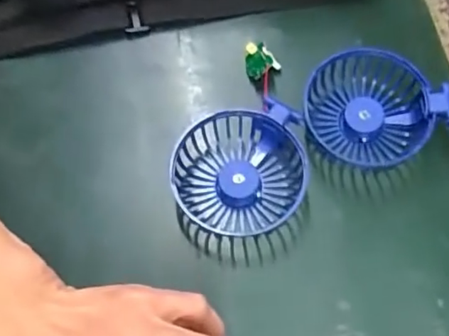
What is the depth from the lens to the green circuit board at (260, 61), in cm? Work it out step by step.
Opposite edges: (258, 42), (258, 81)
Physical size across the view ~ 3.0 cm
Apparent size = 81 - 42 = 39 px
Focal length ~ 540 px
Depth = focal length * physical size / apparent size = 540 * 3.0 / 39 = 41.5 cm
